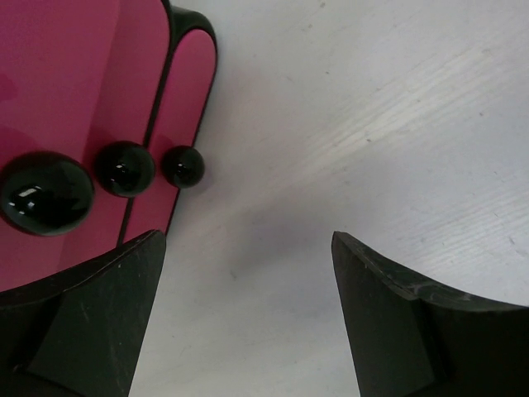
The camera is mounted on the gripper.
jaw tip to the black knob near 46,189 distance - 3.2 inches
